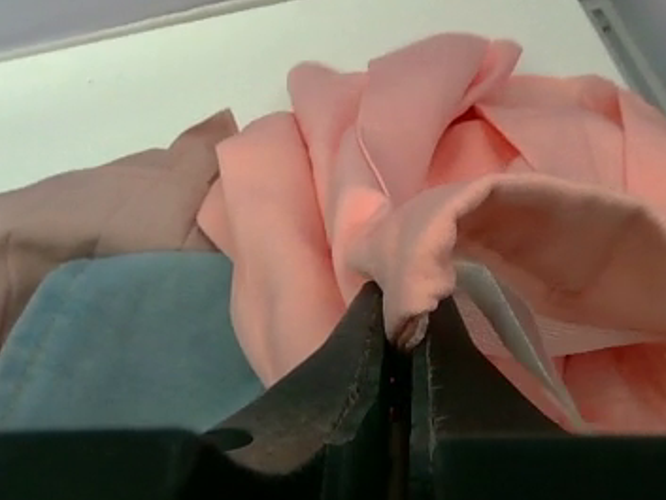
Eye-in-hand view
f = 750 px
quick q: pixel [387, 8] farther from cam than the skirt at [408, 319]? yes
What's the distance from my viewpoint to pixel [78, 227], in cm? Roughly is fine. ~31 cm
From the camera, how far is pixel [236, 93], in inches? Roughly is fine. ~20 in
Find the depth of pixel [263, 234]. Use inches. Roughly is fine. ~11 in
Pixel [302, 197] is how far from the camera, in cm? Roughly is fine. ~28 cm
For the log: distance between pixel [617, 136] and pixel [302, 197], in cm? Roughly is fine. ~14 cm
